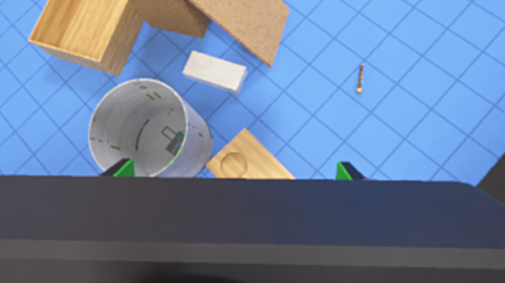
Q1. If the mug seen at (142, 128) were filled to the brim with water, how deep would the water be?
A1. About 0.085 m.

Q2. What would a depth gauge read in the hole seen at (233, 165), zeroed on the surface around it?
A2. About 0.008 m.

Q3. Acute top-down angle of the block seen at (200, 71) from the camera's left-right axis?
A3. About 21 degrees.

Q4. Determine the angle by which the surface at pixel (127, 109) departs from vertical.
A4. About 0 degrees.

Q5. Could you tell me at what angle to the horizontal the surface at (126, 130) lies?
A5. About 90 degrees.

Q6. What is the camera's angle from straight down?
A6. About 12 degrees.

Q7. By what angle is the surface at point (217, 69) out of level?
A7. About 0 degrees.

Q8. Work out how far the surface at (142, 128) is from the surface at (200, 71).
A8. About 0.095 m.

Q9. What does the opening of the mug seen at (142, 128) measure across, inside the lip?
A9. About 0.087 m.

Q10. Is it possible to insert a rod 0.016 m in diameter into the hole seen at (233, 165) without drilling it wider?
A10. Yes.

